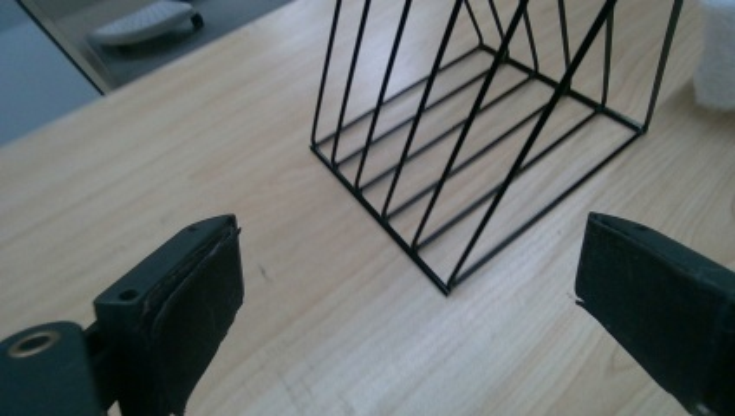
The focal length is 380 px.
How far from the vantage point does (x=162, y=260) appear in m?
0.07

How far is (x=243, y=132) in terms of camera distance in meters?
0.33

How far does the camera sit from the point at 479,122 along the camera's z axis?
299 mm

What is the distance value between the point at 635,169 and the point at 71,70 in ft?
4.67

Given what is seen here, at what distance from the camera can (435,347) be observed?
0.681 feet

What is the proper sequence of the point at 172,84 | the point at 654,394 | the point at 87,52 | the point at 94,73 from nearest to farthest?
the point at 654,394 → the point at 172,84 → the point at 94,73 → the point at 87,52

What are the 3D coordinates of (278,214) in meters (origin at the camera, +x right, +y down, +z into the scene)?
(-0.065, 0.004, 0.274)

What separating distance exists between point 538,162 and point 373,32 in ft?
0.75

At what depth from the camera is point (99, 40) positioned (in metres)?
1.54

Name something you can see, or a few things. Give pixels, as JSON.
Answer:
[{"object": "wire rack", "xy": [484, 130]}]

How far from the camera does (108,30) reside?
1519 mm

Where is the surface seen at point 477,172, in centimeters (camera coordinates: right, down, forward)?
(7.9, -2.6, 27.1)

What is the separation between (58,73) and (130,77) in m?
0.45

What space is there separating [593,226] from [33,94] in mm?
1471

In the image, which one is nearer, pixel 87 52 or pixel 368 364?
pixel 368 364

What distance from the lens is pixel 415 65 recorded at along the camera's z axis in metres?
0.35

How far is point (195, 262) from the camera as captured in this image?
0.07 metres

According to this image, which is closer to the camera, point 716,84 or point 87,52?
point 716,84
